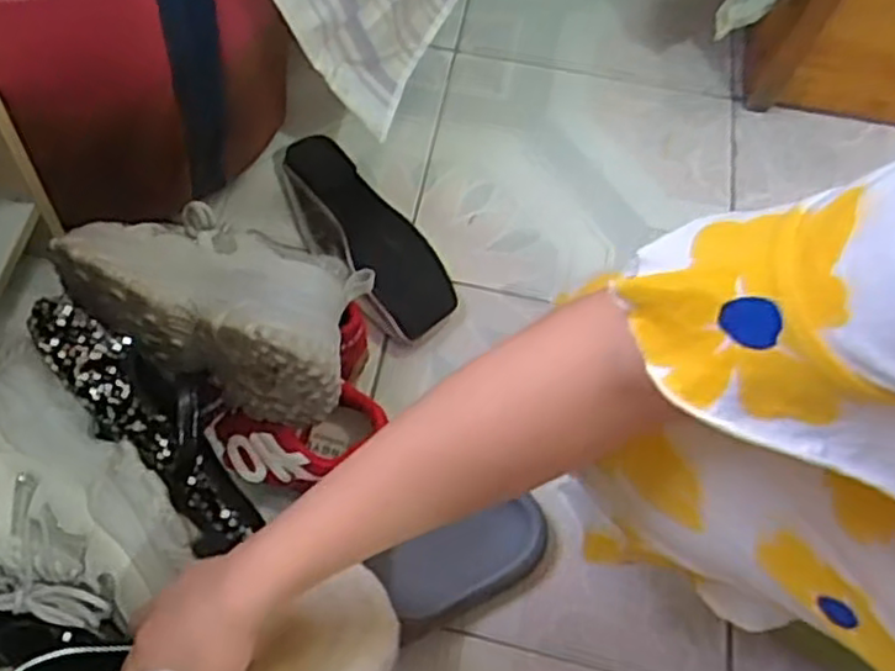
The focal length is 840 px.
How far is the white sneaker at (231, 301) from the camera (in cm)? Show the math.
Edges: (50, 242), (340, 357)
Real size across the line of sight ≈ 23.5 cm
Size in the image = √((340 − 50)² + (357 − 242)²) = 312 px
Distance = focal length × real size ÷ size in the image = 840 × 23.5 ÷ 312 = 63.3 cm
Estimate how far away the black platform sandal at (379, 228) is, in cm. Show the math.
Edges: (289, 144), (439, 327)
Real size across the line of sight ≈ 22.5 cm
Size in the image = √((439 − 289)² + (327 − 144)²) = 237 px
Distance = focal length × real size ÷ size in the image = 840 × 22.5 ÷ 237 = 79.7 cm
